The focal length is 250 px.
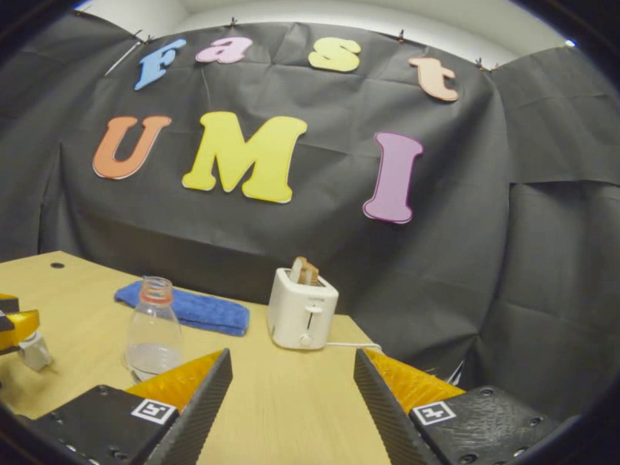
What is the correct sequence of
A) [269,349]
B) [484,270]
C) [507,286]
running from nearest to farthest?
[269,349] < [507,286] < [484,270]

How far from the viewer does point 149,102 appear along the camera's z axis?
2.385 feet

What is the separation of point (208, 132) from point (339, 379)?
34.20 inches

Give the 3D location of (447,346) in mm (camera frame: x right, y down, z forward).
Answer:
(448, 404, 624)

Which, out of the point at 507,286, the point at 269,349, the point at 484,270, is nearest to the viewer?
the point at 269,349

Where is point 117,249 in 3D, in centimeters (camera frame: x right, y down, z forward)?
(-69.6, 6.2, 69.4)

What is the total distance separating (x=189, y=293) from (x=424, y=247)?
0.71 metres

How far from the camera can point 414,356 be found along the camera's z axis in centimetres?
65.0

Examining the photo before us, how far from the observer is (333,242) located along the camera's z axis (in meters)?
0.72

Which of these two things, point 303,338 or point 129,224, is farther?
point 129,224

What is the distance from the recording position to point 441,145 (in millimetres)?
666

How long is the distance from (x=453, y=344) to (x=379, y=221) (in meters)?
0.52

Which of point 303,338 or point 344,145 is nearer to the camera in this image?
point 303,338

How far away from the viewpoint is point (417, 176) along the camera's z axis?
0.68 meters

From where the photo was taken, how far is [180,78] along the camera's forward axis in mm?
728

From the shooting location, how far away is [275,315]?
550 millimetres

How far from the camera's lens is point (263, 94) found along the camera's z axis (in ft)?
2.37

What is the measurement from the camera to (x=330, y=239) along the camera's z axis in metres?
0.72

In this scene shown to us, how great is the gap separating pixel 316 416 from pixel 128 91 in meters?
1.46

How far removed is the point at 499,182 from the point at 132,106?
4.808ft

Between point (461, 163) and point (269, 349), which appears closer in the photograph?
point (269, 349)

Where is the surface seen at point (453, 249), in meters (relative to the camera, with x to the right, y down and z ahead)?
(0.440, 0.052, 0.665)

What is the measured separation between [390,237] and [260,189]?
1.379ft
